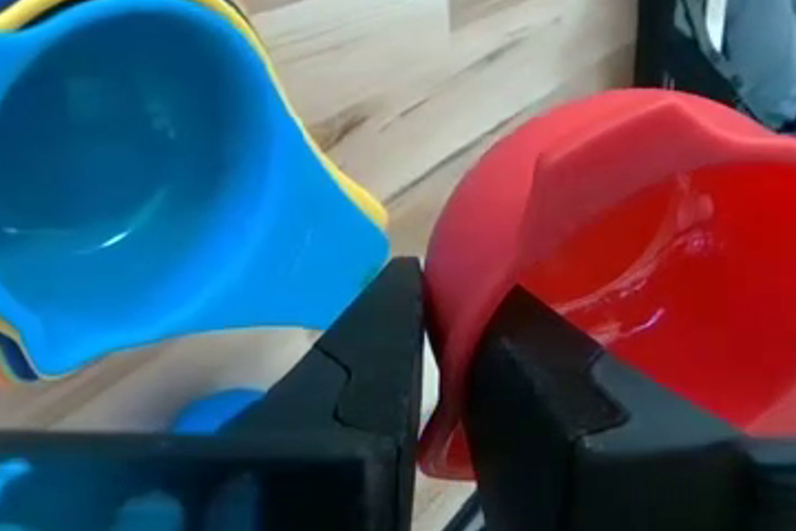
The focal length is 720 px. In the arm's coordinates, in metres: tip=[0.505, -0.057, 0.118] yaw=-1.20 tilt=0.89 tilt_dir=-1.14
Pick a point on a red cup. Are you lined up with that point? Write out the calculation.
Red cup: at (686, 226)
Going straight down, the gripper lands at: (143, 187)
Offset right in the picture ≈ 0.035 m
Offset up in the picture ≈ 0.006 m (measured in the arm's xy plane; from this camera angle, the point appears below the landing spot)
Picture right, in the arm's axes = (cos(yaw), sin(yaw)) = (cos(-1.20), sin(-1.20)) = (0.362, -0.932)
Picture up, in the arm's axes = (-sin(yaw), cos(yaw)) = (0.932, 0.362)
Move = offset right * picture right + offset up * picture up = 0.035 * (0.362, -0.932) + 0.006 * (0.932, 0.362) = (0.018, -0.030) m
Goal = tip + move = (0.505, -0.057) + (0.018, -0.030) = (0.523, -0.087) m
Length of the move = sqrt(0.018^2 + (-0.030)^2) = 0.035 m
Lined up (within 0.02 m)? 0.035 >= 0.02, so no
